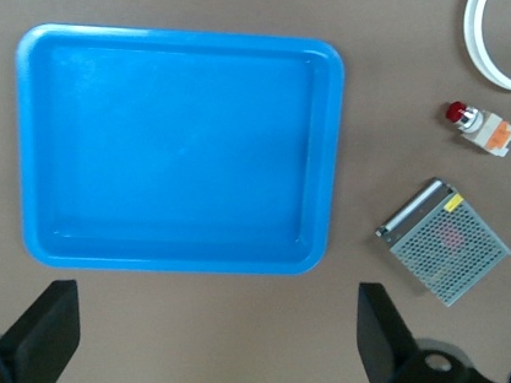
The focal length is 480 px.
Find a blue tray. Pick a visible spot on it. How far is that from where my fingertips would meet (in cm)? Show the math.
Where the fingertips would meet: at (217, 309), depth ≈ 16.4 cm
Blue tray: at (179, 149), depth ≈ 53.1 cm
Forward = object depth - fingertip depth = 53.1 - 16.4 = 36.7 cm
Right of the fingertips ≈ -6.6 cm
Down from the fingertips ≈ -4.0 cm
Distance = √(forward² + right² + down²) = √(36.7² + (-6.6)² + (-4.0)²) = 37.5 cm
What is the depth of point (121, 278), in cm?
56.1
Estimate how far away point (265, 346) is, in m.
0.595
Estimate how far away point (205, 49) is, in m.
0.496
